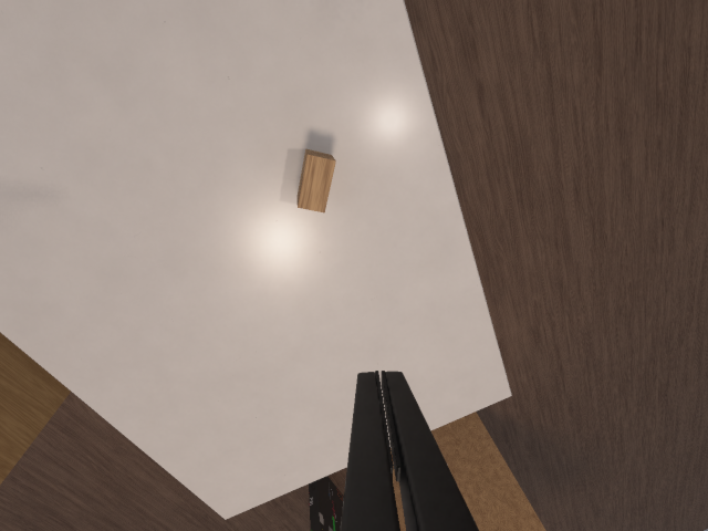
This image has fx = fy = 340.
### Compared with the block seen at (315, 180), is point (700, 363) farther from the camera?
Yep

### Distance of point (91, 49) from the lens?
Roughly 31.7 cm

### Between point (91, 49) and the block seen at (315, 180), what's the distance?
Roughly 23.5 cm

